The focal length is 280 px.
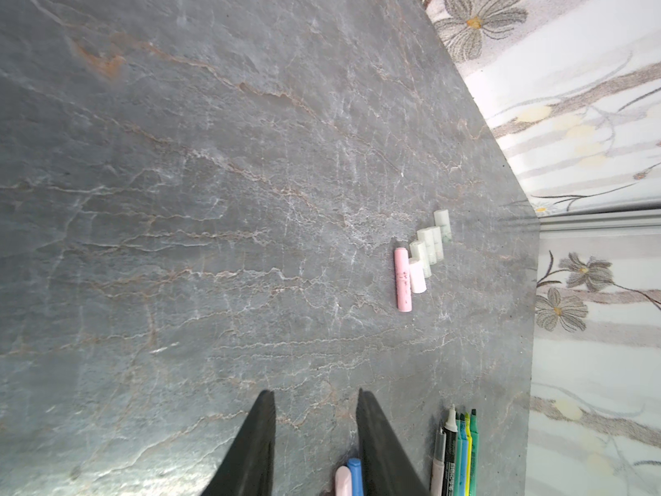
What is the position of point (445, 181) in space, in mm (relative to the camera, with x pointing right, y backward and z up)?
(146, -358, 79)

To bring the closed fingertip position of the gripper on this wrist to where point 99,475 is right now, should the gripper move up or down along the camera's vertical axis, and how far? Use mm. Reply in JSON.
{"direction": "down", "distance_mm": 45}

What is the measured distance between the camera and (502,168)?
516 millimetres

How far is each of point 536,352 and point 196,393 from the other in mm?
831

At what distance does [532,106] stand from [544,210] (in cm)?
37.4

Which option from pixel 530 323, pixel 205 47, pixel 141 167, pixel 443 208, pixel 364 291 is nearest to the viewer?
pixel 141 167

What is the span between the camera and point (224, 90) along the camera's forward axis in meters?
0.160

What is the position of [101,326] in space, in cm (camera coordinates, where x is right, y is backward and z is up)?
(-10.3, -12.0, -3.3)

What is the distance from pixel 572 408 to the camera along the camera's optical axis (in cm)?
64.4

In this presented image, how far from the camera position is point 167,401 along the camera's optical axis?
13.8 centimetres

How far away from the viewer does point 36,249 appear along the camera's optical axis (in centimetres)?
10.6

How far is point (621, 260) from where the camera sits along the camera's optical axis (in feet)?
2.174

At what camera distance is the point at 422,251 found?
0.955ft

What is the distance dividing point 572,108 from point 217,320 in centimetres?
60.5

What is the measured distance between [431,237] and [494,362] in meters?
0.299

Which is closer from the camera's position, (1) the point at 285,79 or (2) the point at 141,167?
(2) the point at 141,167

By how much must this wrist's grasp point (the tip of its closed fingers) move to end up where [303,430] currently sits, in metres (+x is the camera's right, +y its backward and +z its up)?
(-0.014, -0.103, -0.071)

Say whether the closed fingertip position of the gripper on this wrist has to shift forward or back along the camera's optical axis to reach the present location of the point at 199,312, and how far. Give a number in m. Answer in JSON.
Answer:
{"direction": "forward", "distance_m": 0.055}

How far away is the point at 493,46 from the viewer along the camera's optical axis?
15.55 inches

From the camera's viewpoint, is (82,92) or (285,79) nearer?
(82,92)

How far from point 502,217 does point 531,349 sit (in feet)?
1.036

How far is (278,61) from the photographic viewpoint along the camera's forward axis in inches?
7.33

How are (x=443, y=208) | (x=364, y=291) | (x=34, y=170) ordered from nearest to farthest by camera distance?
(x=34, y=170) → (x=364, y=291) → (x=443, y=208)

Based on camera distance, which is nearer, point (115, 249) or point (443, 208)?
point (115, 249)

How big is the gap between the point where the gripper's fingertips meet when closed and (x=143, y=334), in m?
0.094

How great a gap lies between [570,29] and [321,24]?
1.176ft

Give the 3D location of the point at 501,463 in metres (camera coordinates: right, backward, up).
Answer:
(0.289, -0.488, -0.343)
